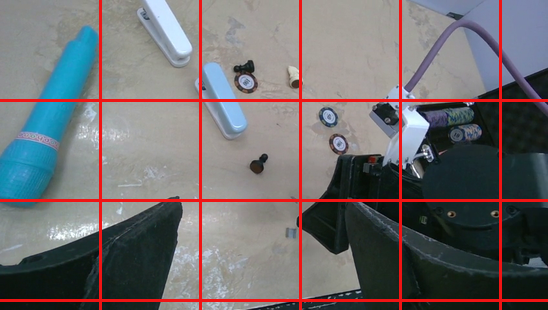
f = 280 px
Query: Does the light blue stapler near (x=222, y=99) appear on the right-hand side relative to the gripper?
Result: Nope.
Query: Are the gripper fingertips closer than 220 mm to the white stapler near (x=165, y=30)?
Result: Nope.
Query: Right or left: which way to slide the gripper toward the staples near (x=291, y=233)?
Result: Right.
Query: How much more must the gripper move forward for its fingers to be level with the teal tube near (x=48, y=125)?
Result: 142 mm.
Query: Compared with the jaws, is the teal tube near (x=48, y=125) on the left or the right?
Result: Left.
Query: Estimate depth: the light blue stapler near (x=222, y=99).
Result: 378 mm.
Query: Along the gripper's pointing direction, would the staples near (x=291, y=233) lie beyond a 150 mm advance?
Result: Nope.
